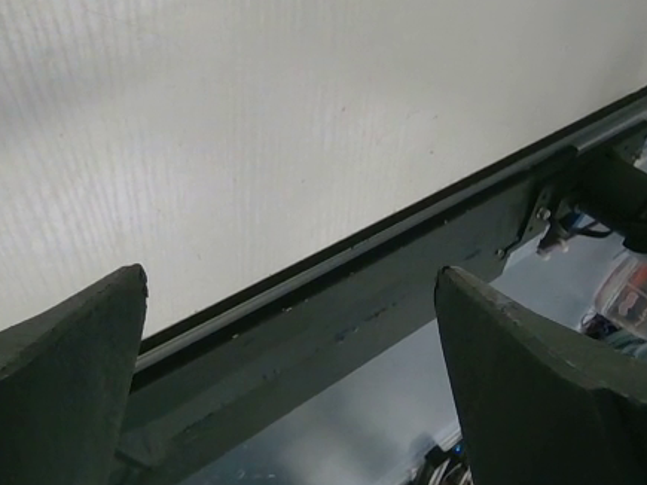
[request] Tell me the distance from the camera to point x=393, y=31.
[reply] About 28.7 cm
[request] How far away does point x=335, y=197 sit from the point where this was shot?
[reply] About 34.1 cm
[request] hey which is further back, point x=479, y=316 or point x=382, y=156
[reply] Point x=382, y=156
[request] quick q: point x=390, y=473 under 200 cm from the cam? (yes/no)
[reply] Yes
[request] Please verify whether the lens is less than 17 cm from point x=222, y=403. (yes/no)
[reply] No
